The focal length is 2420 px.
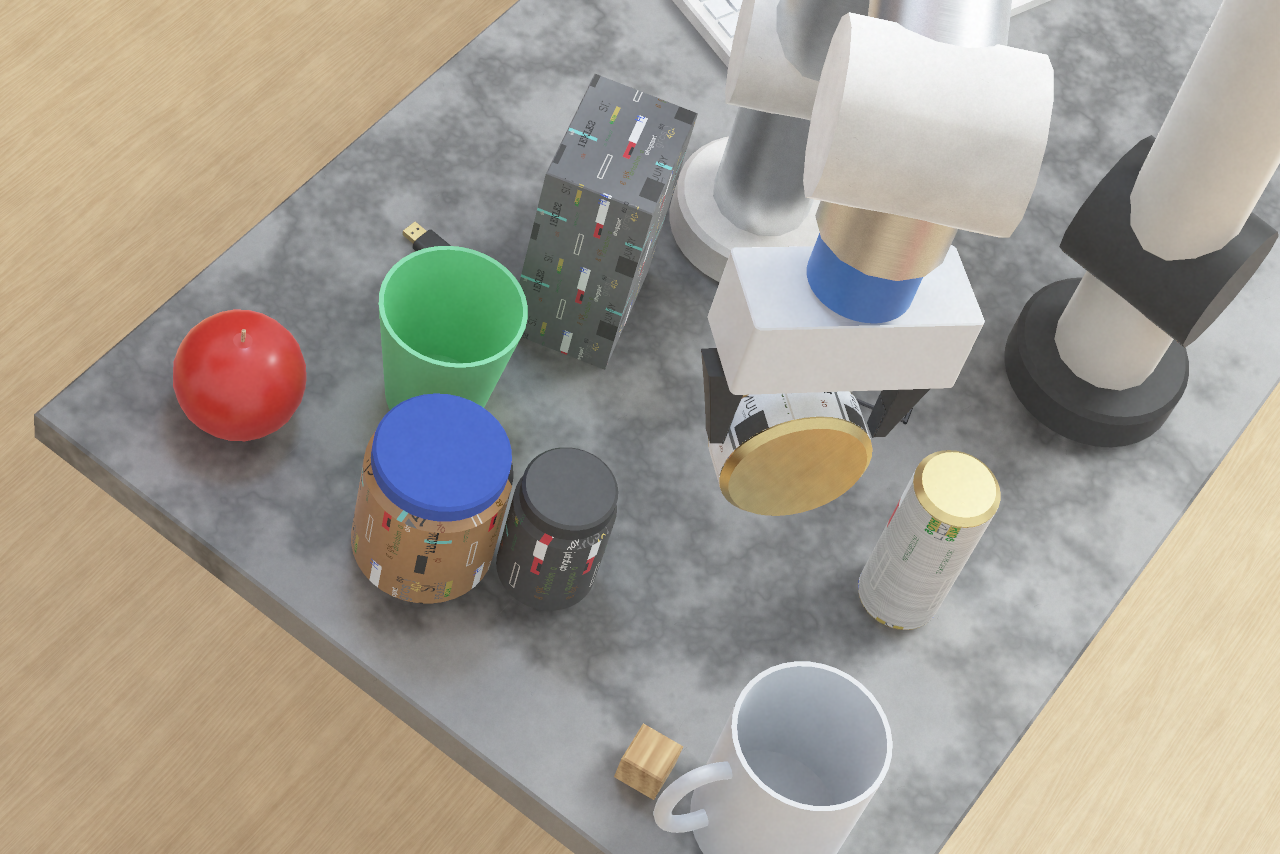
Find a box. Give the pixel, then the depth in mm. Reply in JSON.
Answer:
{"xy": [601, 218], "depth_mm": 1462}

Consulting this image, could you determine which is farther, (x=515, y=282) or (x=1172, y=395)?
(x=1172, y=395)

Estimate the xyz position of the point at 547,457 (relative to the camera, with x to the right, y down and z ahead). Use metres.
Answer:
(-0.054, 0.018, 1.415)

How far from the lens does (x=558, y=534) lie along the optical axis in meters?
1.397

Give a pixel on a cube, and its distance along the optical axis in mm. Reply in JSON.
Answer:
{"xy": [648, 761], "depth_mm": 1399}

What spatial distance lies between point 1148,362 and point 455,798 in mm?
867

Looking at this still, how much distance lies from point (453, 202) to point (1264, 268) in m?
0.586

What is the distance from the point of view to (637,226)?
1457 mm

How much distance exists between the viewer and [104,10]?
2613mm

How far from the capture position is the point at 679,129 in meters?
1.485

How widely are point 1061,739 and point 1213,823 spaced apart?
0.163m

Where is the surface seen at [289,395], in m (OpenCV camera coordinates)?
(-0.212, -0.019, 1.461)

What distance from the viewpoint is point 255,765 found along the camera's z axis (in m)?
2.165

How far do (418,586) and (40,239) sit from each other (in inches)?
44.88

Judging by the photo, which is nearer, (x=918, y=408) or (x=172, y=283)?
(x=918, y=408)

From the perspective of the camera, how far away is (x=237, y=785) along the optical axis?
7.059 ft

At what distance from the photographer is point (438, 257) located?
4.888 feet

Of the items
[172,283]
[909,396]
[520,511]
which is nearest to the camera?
[909,396]

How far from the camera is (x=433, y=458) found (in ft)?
4.552
